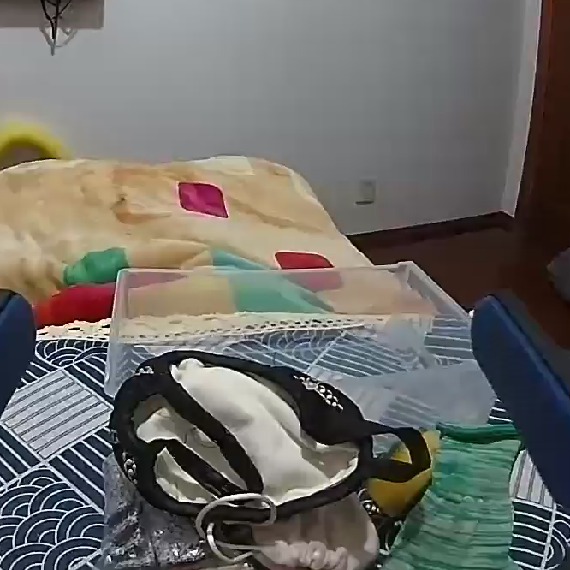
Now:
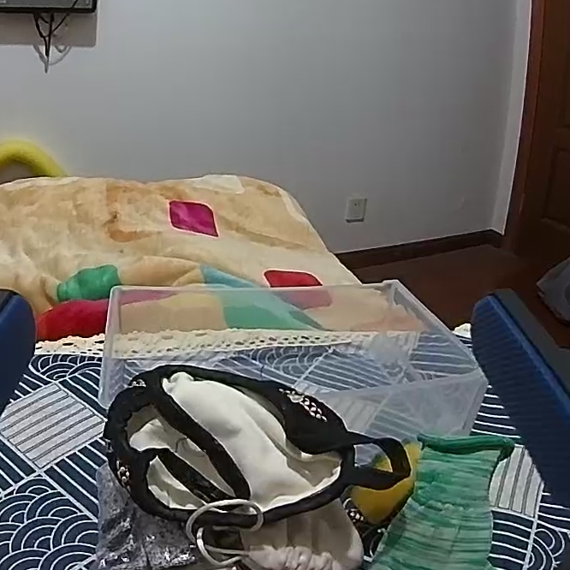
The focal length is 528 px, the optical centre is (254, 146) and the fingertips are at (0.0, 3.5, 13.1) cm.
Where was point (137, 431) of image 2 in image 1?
[144, 421]
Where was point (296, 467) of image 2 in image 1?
[311, 458]
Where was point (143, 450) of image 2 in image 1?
[150, 441]
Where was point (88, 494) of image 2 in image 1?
[94, 485]
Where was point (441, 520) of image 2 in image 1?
[459, 513]
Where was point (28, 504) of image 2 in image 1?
[32, 496]
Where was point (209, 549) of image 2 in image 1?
[219, 544]
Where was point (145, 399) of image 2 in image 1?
[152, 387]
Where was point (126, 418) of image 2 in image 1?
[132, 408]
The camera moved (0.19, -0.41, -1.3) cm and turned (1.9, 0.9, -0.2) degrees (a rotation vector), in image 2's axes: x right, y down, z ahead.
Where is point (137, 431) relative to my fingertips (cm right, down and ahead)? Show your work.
In image 1: (144, 421)
Lens distortion: too large to triangulate
Depth ≈ 22.8 cm
Right of the camera ≈ -5.8 cm
Down from the camera ≈ 14.1 cm
Offset = (right, down, depth) - fingertips = (-5.8, 14.1, 22.8) - (0.0, 3.5, 13.1) = (-5.8, 10.6, 9.7) cm
Between the fingers? no
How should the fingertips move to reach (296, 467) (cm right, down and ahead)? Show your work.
In image 1: (311, 458)
Lens distortion: too large to triangulate
Depth ≈ 22.7 cm
Right of the camera ≈ 2.1 cm
Down from the camera ≈ 16.0 cm
Offset = (right, down, depth) - fingertips = (2.1, 16.0, 22.7) - (0.0, 3.5, 13.1) = (2.1, 12.5, 9.6) cm
Between the fingers? no
